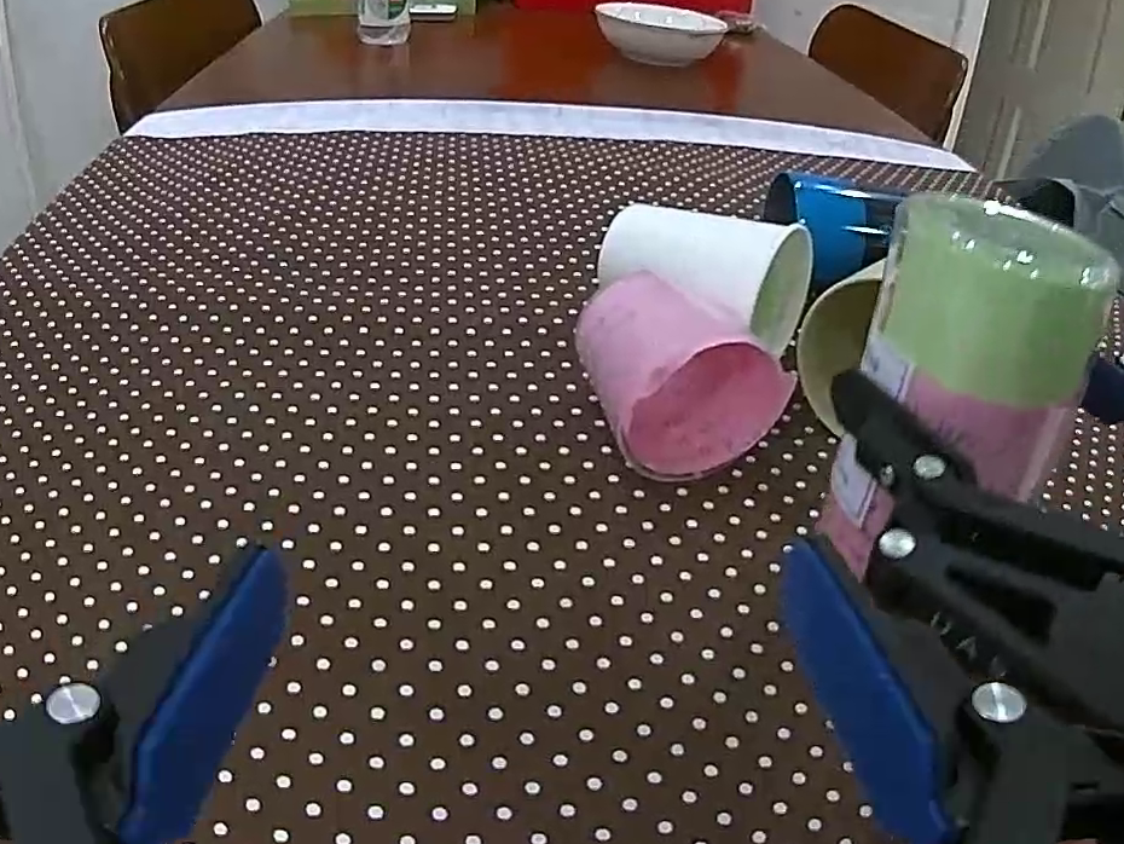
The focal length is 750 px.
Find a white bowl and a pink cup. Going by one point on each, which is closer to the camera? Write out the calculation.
White bowl: at (655, 32), depth: about 80.8 cm
Pink cup: at (689, 392), depth: about 26.8 cm
Depths: 26.8 < 80.8
Answer: pink cup
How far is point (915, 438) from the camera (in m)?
0.162
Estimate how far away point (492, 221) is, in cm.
45.3
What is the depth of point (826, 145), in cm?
63.8
